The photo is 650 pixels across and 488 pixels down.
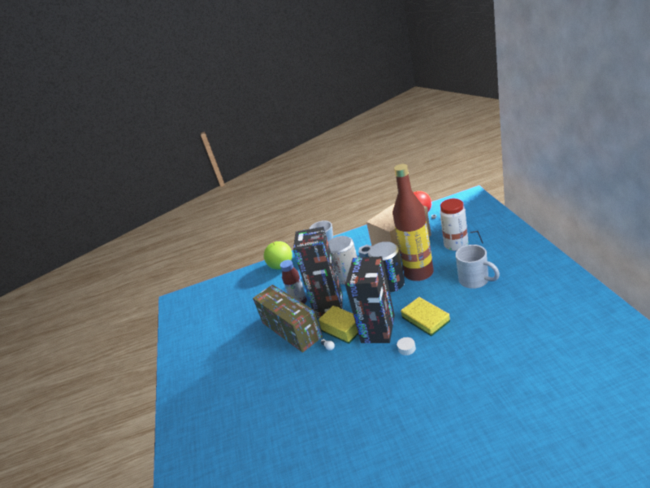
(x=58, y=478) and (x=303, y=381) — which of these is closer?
(x=303, y=381)

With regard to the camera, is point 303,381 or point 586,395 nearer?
point 586,395

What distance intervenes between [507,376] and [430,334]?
19.0 cm

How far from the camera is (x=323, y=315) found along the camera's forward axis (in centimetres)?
122.8

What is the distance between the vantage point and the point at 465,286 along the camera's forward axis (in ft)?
4.108

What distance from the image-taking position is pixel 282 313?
119.7cm

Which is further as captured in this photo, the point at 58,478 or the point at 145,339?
the point at 145,339

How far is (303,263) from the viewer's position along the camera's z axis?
119.4cm

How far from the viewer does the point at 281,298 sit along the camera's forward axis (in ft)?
4.086

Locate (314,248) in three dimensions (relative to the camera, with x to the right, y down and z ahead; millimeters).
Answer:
(-23, 10, 1171)

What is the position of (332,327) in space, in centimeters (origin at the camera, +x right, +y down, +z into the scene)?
(1.8, 19.0, 119.5)

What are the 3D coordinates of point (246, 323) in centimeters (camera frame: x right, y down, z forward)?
(-20.0, 20.2, 133.5)

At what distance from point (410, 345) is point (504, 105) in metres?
0.784

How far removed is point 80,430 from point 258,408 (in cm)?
157.1

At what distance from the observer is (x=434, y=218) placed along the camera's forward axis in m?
1.527

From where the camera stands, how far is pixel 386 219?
140.7 centimetres

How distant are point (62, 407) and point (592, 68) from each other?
248.2 centimetres

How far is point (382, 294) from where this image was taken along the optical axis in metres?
1.115

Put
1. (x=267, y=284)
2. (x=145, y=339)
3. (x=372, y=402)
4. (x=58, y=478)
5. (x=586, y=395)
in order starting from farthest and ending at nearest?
(x=145, y=339) > (x=58, y=478) > (x=267, y=284) > (x=372, y=402) > (x=586, y=395)

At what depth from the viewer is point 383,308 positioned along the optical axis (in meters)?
1.122

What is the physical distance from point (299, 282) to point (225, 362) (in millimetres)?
261

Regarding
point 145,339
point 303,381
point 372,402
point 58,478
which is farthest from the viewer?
point 145,339

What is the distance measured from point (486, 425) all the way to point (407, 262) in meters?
0.458
